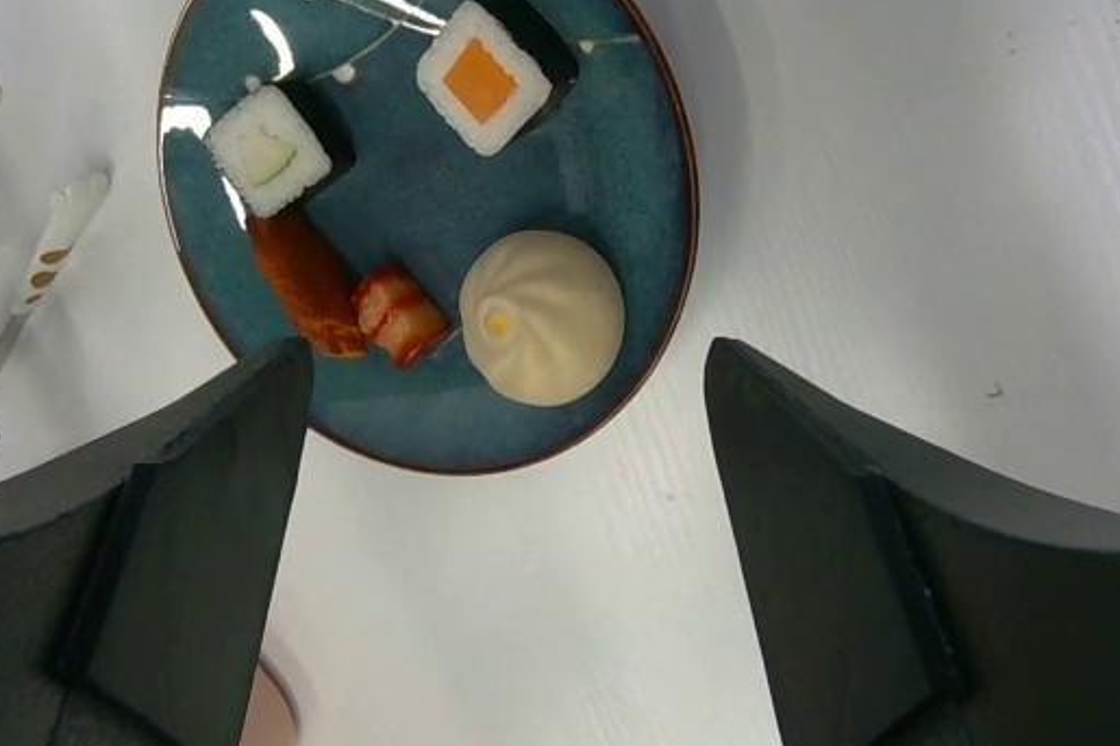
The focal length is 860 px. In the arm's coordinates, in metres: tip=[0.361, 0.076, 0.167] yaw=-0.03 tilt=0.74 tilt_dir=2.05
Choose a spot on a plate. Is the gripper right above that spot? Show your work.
Plate: pixel (614, 175)
Going straight down, the gripper lands at: (679, 219)
Error right in the image ~ -0.024 m
Error up in the image ~ 0.011 m
Image right, in the arm's axes = (cos(yaw), sin(yaw)) = (cos(-0.03), sin(-0.03)) = (1.000, -0.030)
Image up, in the arm's axes = (-sin(yaw), cos(yaw)) = (0.030, 1.000)
Move = error right * image right + error up * image up = -0.024 * (1.000, -0.030) + 0.011 * (0.030, 1.000) = (-0.024, 0.012) m
Goal = tip + move = (0.361, 0.076) + (-0.024, 0.012) = (0.337, 0.088) m
Length of the move = sqrt((-0.024)**2 + 0.012**2) = 0.027 m
Lined up (within 0.02 m)? 0.027 >= 0.02, so no
